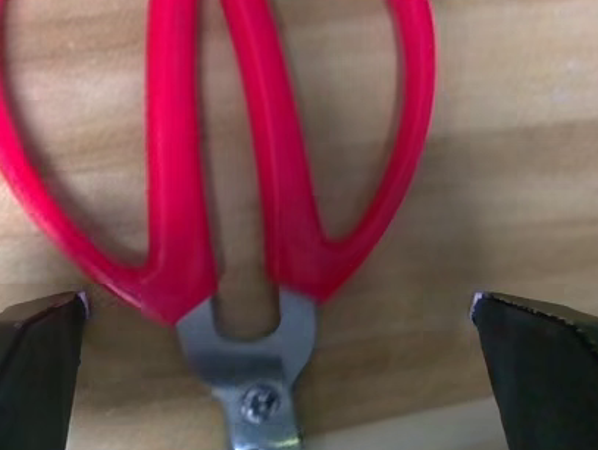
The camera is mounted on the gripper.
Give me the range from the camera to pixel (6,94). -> 4.0 in
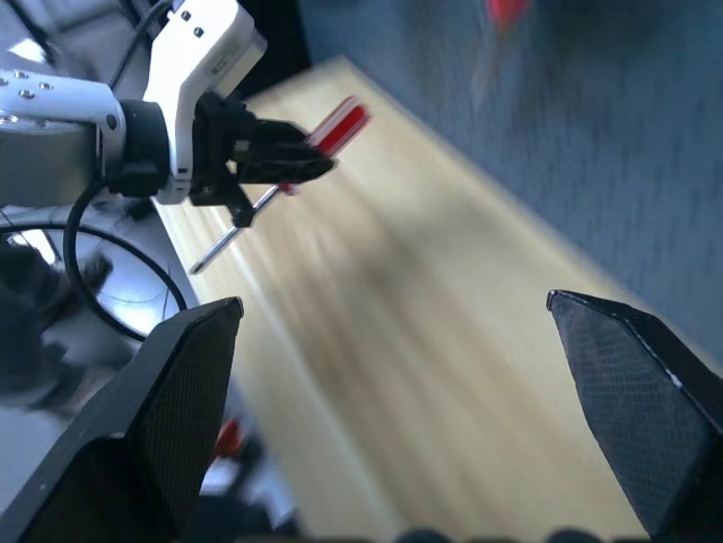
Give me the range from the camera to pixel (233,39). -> 8.9 in
